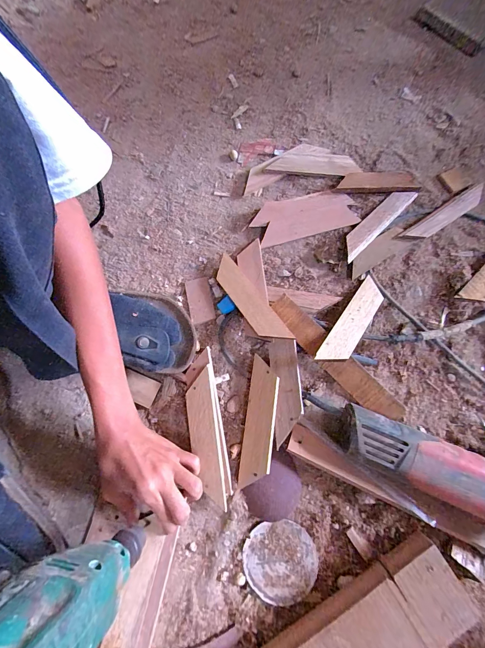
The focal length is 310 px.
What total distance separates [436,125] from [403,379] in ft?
1.423

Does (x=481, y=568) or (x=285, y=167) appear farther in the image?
(x=285, y=167)

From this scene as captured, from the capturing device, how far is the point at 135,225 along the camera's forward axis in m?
0.480

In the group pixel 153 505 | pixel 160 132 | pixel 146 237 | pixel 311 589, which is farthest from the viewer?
pixel 160 132

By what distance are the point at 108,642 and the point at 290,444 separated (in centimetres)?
27.0

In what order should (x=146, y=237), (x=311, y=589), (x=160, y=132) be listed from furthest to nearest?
(x=160, y=132), (x=146, y=237), (x=311, y=589)

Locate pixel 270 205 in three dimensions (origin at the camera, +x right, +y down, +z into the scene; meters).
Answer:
(0.042, -0.183, 0.467)

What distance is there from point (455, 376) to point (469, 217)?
244 millimetres

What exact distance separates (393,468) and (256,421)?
0.158m

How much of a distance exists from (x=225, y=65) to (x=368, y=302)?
1.730ft

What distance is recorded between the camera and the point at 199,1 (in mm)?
605

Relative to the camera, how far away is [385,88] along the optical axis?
1.742 feet

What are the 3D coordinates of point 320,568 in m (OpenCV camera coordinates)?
(0.088, 0.276, 0.361)

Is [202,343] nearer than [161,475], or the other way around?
[161,475]

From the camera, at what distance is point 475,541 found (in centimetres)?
35.7

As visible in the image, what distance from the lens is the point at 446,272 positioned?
44.5 centimetres

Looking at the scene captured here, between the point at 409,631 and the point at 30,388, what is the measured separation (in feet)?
1.676

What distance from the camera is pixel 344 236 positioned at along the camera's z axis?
18.30 inches

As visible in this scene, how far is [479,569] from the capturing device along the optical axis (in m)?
0.349

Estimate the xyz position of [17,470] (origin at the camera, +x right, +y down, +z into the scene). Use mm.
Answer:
(-286, 186, 391)

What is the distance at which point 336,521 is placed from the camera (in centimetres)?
37.2

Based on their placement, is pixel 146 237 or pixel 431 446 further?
pixel 146 237

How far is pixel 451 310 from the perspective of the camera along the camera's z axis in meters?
0.431
